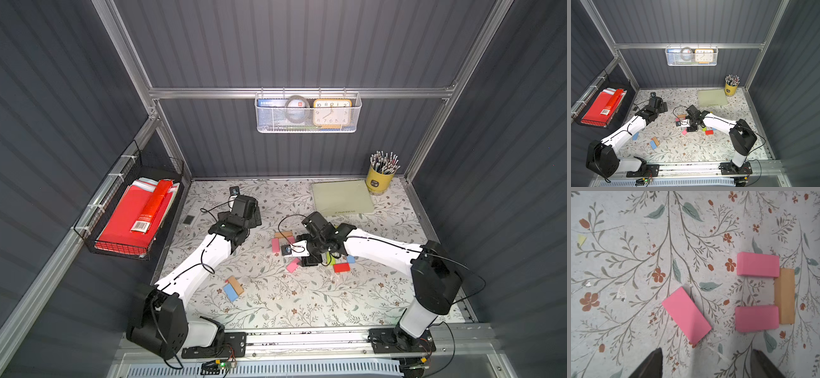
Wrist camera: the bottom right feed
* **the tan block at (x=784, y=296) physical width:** 29 millimeters
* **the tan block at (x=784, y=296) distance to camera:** 206 millimeters
